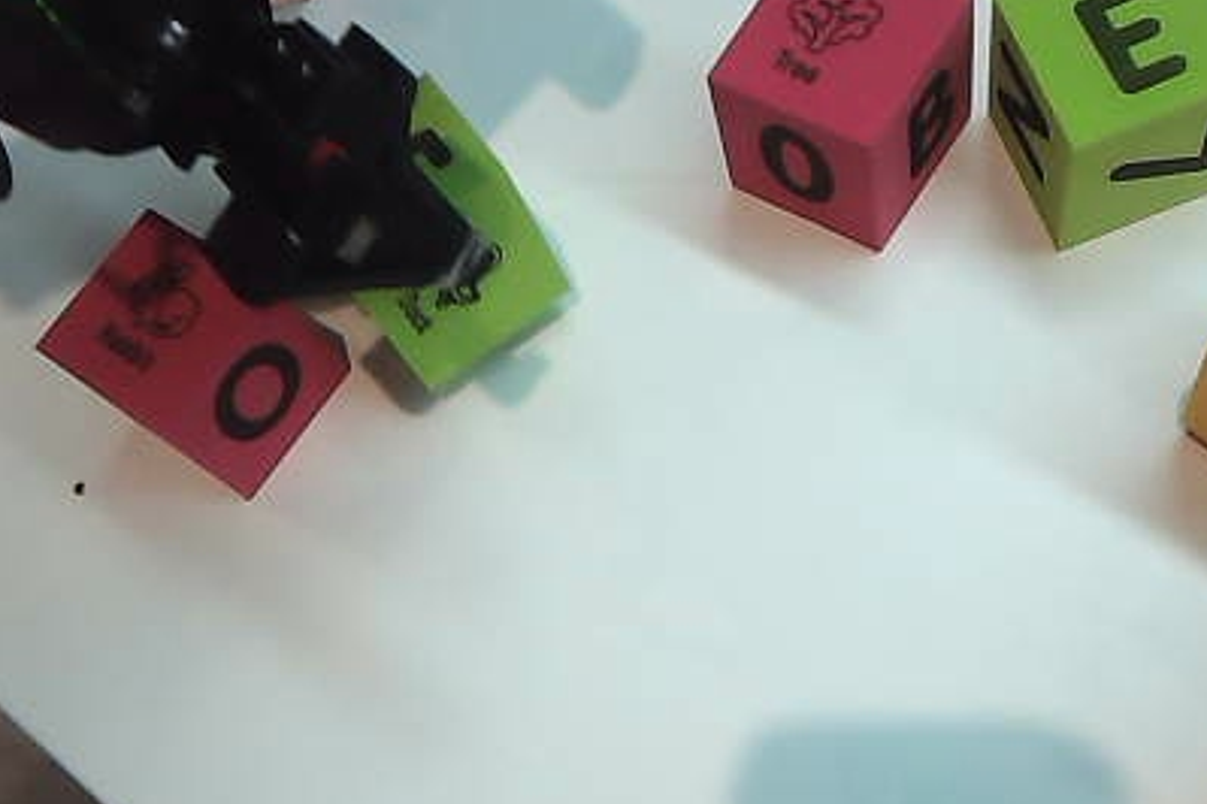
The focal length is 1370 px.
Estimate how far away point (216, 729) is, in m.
0.39
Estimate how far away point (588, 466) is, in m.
0.39
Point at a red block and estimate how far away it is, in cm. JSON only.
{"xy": [842, 86], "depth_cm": 35.0}
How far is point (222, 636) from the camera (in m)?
0.40
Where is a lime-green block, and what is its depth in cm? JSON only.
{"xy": [1132, 61], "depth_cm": 33.7}
